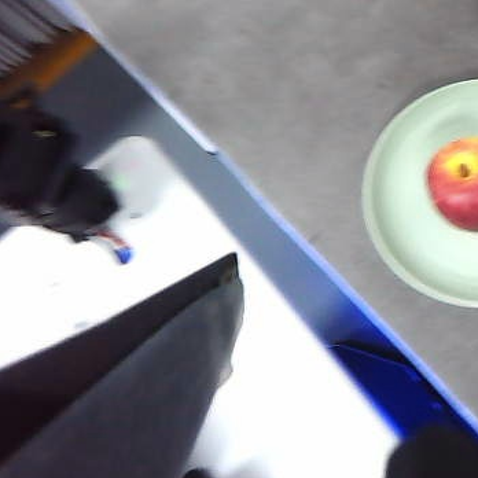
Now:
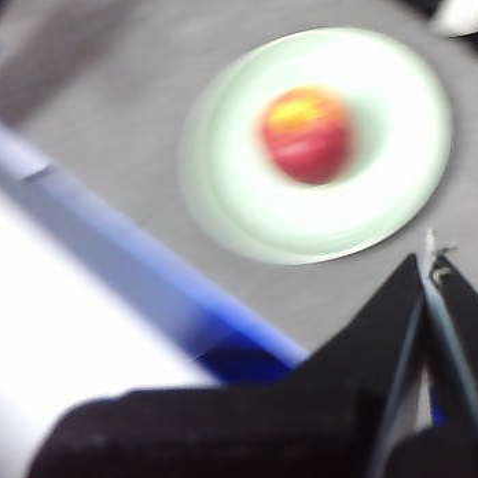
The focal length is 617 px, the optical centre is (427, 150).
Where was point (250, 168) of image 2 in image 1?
[411, 205]
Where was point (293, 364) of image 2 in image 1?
[434, 404]
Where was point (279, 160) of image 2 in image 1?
[443, 205]
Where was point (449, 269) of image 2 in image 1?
on the gripper
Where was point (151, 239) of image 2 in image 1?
[316, 260]
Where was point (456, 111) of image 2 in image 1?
out of view
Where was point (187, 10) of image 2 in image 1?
[366, 45]
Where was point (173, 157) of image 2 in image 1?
[342, 184]
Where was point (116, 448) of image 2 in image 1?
on the gripper
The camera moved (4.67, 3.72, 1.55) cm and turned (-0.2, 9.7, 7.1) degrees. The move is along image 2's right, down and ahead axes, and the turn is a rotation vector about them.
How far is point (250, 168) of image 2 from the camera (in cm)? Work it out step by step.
In image 1: (411, 205)
Lens distortion: small
With the camera's turn undone = (411, 205) rotated by (0.2, -9.7, -7.1) degrees = (312, 212)
Parallax in x = 312 − 250 = 62 px
Pixels from centre = 312 − 427 = -115 px
Depth = (focal length × move right − pixels from centre × move ahead) / parallax = (617 × 4.67 − (-115) × 1.55) / 62 = (2881.39 − (-178.25)) / 62 = 3059.64 / 62 = 49.3 cm
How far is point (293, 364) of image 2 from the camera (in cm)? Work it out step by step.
In image 1: (434, 404)
Lens distortion: small
With the camera's turn undone = (434, 404) rotated by (0.2, -9.7, -7.1) degrees = (361, 407)
Parallax in x = 361 − 293 = 68 px
Pixels from centre = 361 − 427 = -66 px
Depth = (focal length × move right − pixels from centre × move ahead) / parallax = (617 × 4.67 − (-66) × 1.55) / 68 = (2881.39 − (-102.3)) / 68 = 2983.69 / 68 = 43.9 cm
